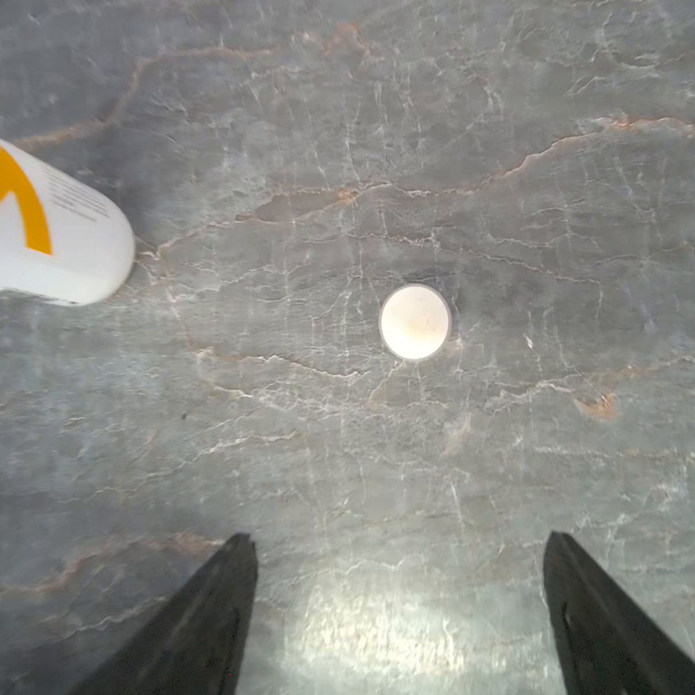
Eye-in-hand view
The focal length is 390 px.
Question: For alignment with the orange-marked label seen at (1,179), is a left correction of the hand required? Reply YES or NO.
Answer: YES.

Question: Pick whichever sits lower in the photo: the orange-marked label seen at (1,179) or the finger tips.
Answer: The finger tips.

